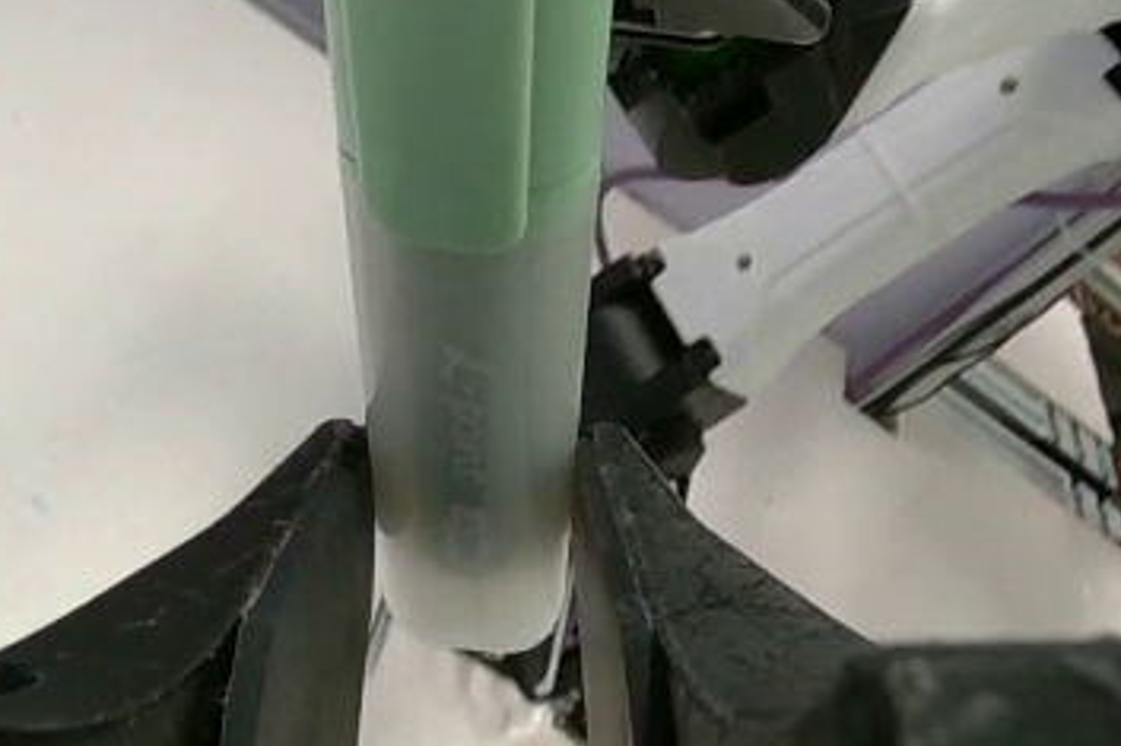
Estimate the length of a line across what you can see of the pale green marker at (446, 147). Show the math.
Physical span ≈ 2.2 cm
Edge pixels: (341, 147), (598, 147)
Apparent span = 598 - 341 = 257 px
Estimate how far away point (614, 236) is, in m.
0.80
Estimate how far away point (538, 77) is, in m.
0.10
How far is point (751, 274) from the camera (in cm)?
49.5
